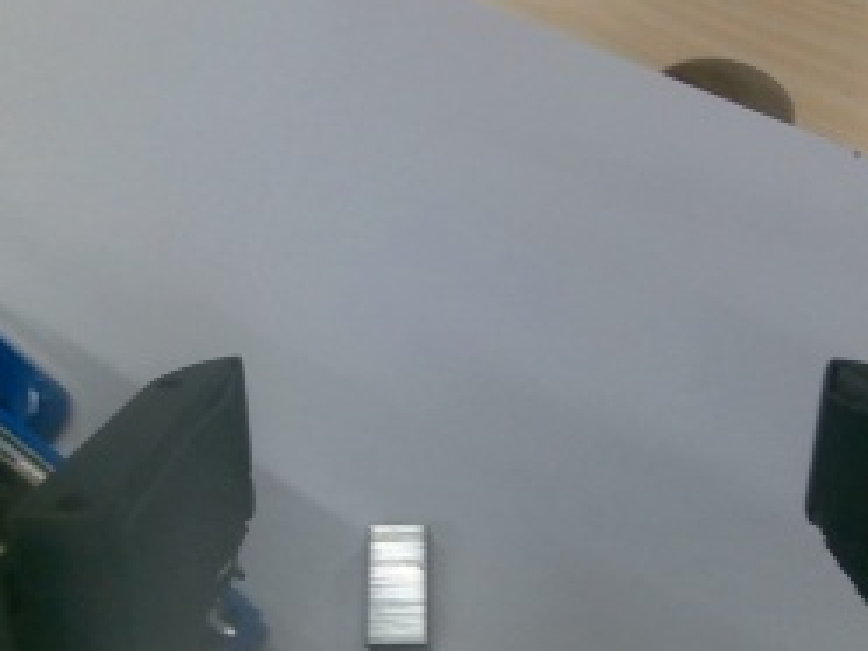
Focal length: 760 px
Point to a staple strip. (397, 582)
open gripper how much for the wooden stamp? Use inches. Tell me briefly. I can't tell, because I don't see any wooden stamp.
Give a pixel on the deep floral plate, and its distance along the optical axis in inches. This image doesn't seem to have a deep floral plate in it.
